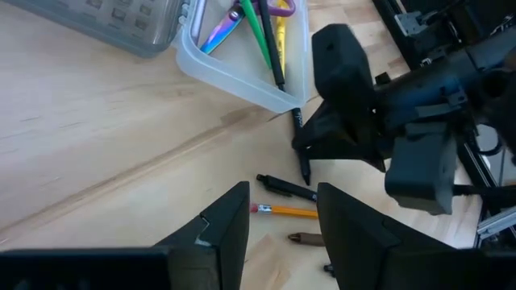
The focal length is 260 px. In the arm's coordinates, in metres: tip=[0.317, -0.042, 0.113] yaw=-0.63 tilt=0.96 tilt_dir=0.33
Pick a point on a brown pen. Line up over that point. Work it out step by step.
Brown pen: at (301, 238)
Where the gripper would land: (177, 219)
Gap right in the picture ~ 0.114 m
Gap up in the picture ~ -0.009 m
Picture right, in the arm's axes = (cos(yaw), sin(yaw)) = (cos(-0.63), sin(-0.63)) = (0.808, -0.589)
Picture up, in the arm's axes = (-sin(yaw), cos(yaw)) = (0.589, 0.808)
Move = gap right * picture right + gap up * picture up = 0.114 * (0.808, -0.589) + (-0.009) * (0.589, 0.808) = (0.087, -0.074) m
New position = tip + move = (0.317, -0.042) + (0.087, -0.074) = (0.404, -0.116) m
Length of the move = sqrt(0.087**2 + (-0.074)**2) = 0.114 m
Lined up already (within 0.02 m)? 0.114 >= 0.02, so no
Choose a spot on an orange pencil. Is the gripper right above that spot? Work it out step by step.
Orange pencil: at (264, 209)
Where the gripper would land: (177, 219)
Gap right in the picture ~ 0.075 m
Gap up in the picture ~ 0.015 m
Picture right, in the arm's axes = (cos(yaw), sin(yaw)) = (cos(-0.63), sin(-0.63)) = (0.808, -0.589)
Picture up, in the arm's axes = (-sin(yaw), cos(yaw)) = (0.589, 0.808)
Move = gap right * picture right + gap up * picture up = 0.075 * (0.808, -0.589) + 0.015 * (0.589, 0.808) = (0.069, -0.032) m
New position = tip + move = (0.317, -0.042) + (0.069, -0.032) = (0.386, -0.074) m
Length of the move = sqrt(0.069**2 + (-0.032)**2) = 0.076 m
Lined up (within 0.02 m)? 0.076 >= 0.02, so no
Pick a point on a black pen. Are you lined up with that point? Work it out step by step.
Black pen: at (276, 56)
Where the gripper would land: (177, 219)
Gap right in the picture ~ 0.075 m
Gap up in the picture ~ 0.170 m
Picture right, in the arm's axes = (cos(yaw), sin(yaw)) = (cos(-0.63), sin(-0.63)) = (0.808, -0.589)
Picture up, in the arm's axes = (-sin(yaw), cos(yaw)) = (0.589, 0.808)
Move = gap right * picture right + gap up * picture up = 0.075 * (0.808, -0.589) + 0.170 * (0.589, 0.808) = (0.161, 0.093) m
New position = tip + move = (0.317, -0.042) + (0.161, 0.093) = (0.478, 0.051) m
Length of the move = sqrt(0.161**2 + 0.093**2) = 0.186 m
Lined up (within 0.02 m)? 0.186 >= 0.02, so no
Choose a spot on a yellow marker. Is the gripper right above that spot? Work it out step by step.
Yellow marker: at (280, 19)
Where the gripper would land: (177, 219)
Gap right in the picture ~ 0.093 m
Gap up in the picture ~ 0.245 m
Picture right, in the arm's axes = (cos(yaw), sin(yaw)) = (cos(-0.63), sin(-0.63)) = (0.808, -0.589)
Picture up, in the arm's axes = (-sin(yaw), cos(yaw)) = (0.589, 0.808)
Move = gap right * picture right + gap up * picture up = 0.093 * (0.808, -0.589) + 0.245 * (0.589, 0.808) = (0.219, 0.143) m
New position = tip + move = (0.317, -0.042) + (0.219, 0.143) = (0.536, 0.101) m
Length of the move = sqrt(0.219**2 + 0.143**2) = 0.262 m
Lined up (within 0.02 m)? 0.262 >= 0.02, so no
